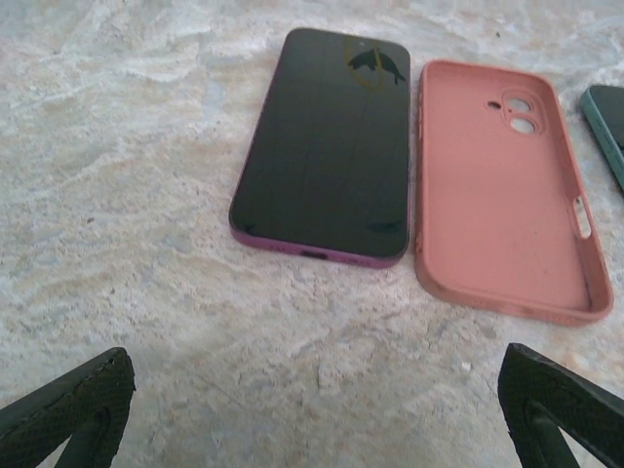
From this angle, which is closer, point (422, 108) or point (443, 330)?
point (443, 330)

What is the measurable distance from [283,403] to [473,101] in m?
0.183

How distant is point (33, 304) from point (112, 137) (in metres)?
0.081

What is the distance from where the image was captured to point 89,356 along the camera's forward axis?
0.394 ft

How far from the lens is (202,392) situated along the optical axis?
0.387 ft

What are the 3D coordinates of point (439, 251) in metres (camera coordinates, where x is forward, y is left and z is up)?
(0.152, -0.051, -0.006)

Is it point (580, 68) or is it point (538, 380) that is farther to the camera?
point (580, 68)

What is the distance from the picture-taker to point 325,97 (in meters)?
0.189

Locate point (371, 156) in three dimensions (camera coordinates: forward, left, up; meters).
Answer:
(0.171, -0.027, 0.035)

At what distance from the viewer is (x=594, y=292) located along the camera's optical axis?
0.487ft

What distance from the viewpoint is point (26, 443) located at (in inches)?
2.44

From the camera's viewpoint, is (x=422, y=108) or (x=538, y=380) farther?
(x=422, y=108)

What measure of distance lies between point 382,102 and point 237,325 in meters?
0.129

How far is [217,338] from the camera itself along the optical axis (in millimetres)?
128

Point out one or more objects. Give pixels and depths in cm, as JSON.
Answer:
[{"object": "empty pink case", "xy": [497, 196], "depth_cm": 17.2}, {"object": "purple-edged phone", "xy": [327, 146], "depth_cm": 17.1}]

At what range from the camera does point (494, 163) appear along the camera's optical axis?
18.3 centimetres

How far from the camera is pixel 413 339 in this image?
135mm

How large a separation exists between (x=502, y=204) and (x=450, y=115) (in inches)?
2.30
